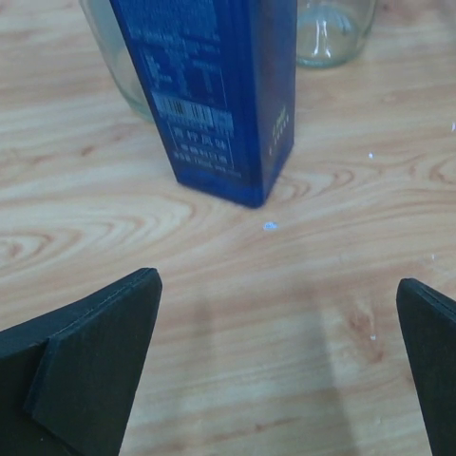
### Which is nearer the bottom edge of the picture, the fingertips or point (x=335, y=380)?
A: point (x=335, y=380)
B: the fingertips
A

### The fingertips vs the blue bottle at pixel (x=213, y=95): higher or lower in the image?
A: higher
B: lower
B

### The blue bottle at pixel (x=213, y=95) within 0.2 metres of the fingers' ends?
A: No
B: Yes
B

